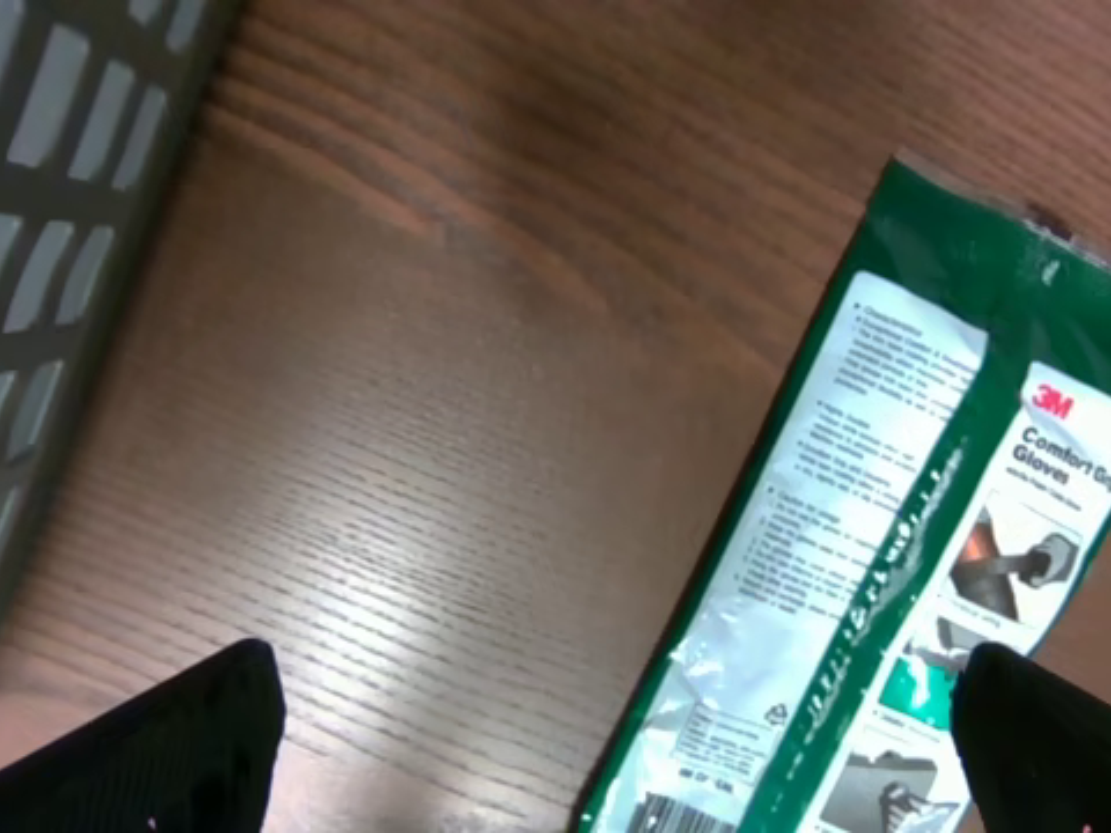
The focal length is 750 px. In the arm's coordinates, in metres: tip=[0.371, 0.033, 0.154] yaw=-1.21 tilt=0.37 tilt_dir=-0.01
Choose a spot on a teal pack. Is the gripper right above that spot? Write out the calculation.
Teal pack: pixel (994, 371)
Going straight down, the gripper lands at: (542, 466)
Offset right in the picture ≈ 0.153 m
Offset up in the picture ≈ 0.033 m
Picture right, in the arm's axes = (cos(yaw), sin(yaw)) = (cos(-1.21), sin(-1.21)) = (0.353, -0.936)
Picture up, in the arm's axes = (-sin(yaw), cos(yaw)) = (0.936, 0.353)
Move = offset right * picture right + offset up * picture up = 0.153 * (0.353, -0.936) + 0.033 * (0.936, 0.353) = (0.085, -0.132) m
Goal = tip + move = (0.371, 0.033) + (0.085, -0.132) = (0.456, -0.099) m
Distance to move = sqrt(0.085^2 + (-0.132)^2) = 0.157 m
Lined up (within 0.02 m)? 0.157 >= 0.02, so no
